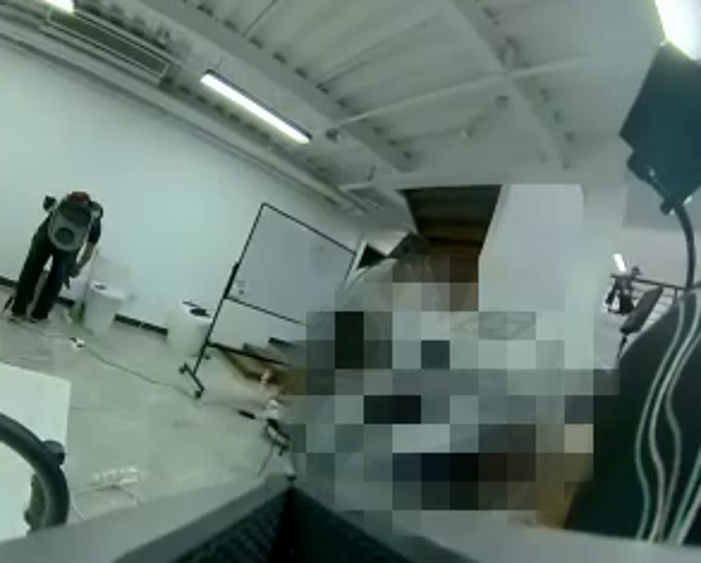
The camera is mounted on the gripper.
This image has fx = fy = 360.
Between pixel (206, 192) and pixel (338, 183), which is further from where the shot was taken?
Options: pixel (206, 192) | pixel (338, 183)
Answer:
pixel (338, 183)
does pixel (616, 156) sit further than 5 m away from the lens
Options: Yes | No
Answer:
No
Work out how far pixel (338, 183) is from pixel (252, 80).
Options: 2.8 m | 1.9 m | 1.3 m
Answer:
1.9 m
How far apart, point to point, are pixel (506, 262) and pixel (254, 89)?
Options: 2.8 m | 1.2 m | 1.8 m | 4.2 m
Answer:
2.8 m
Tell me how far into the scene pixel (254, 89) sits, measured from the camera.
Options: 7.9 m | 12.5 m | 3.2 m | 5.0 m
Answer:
3.2 m
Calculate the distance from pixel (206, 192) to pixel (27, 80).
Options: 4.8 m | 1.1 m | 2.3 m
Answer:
2.3 m
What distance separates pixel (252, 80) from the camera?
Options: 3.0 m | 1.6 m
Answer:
3.0 m
